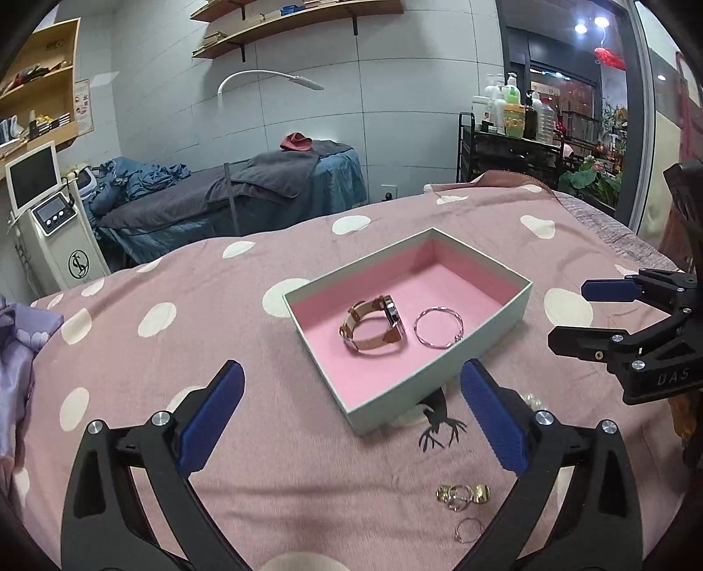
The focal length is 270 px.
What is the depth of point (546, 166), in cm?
69.4
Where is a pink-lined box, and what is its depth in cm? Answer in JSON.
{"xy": [430, 268], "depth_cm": 33.3}
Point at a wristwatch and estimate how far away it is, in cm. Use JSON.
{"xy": [384, 304], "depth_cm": 24.9}
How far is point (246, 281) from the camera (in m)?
0.365
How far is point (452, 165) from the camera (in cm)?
123.8
